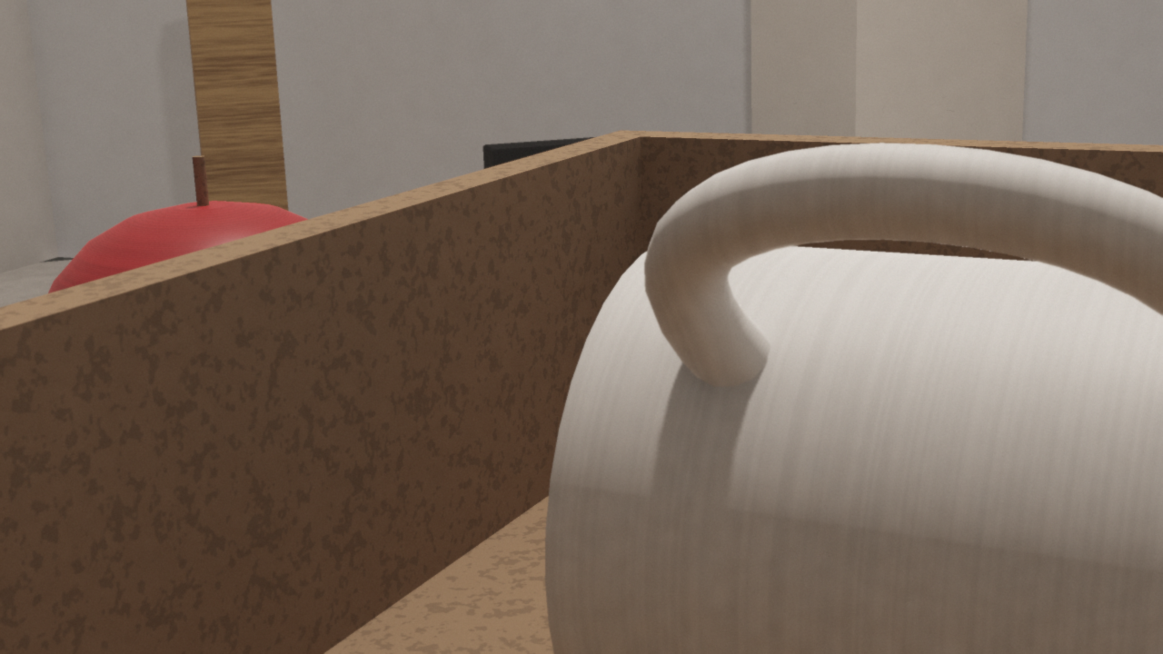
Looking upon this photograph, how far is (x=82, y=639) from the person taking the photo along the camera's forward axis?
0.681 ft

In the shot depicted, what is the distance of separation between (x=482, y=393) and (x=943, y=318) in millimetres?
134

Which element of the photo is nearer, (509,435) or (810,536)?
(810,536)

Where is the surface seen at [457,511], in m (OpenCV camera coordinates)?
(-0.024, 0.036, 0.295)

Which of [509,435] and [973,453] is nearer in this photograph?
[973,453]

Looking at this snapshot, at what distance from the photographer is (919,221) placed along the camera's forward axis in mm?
149

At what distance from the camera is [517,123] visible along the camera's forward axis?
3.797 m

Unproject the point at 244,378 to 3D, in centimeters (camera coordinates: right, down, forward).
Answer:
(-5.2, 0.8, 23.4)

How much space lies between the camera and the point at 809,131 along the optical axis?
2.832 meters

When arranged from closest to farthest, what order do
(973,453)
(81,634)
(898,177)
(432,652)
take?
1. (898,177)
2. (973,453)
3. (81,634)
4. (432,652)

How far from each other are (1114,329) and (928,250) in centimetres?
15.8

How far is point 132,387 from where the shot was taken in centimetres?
21.2

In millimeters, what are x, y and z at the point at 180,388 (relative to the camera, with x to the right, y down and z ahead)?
(-59, 9, 221)

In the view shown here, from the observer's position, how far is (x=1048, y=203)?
144 mm

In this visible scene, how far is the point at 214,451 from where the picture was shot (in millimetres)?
229

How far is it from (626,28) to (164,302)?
11.433 ft

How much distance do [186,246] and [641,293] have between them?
12.6 centimetres

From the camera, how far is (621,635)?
0.623 ft

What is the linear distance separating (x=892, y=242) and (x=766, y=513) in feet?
0.549

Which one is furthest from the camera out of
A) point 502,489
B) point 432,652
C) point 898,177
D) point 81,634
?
point 502,489

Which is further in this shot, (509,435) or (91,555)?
(509,435)

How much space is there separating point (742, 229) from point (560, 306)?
16.8 cm

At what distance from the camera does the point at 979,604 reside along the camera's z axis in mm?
167
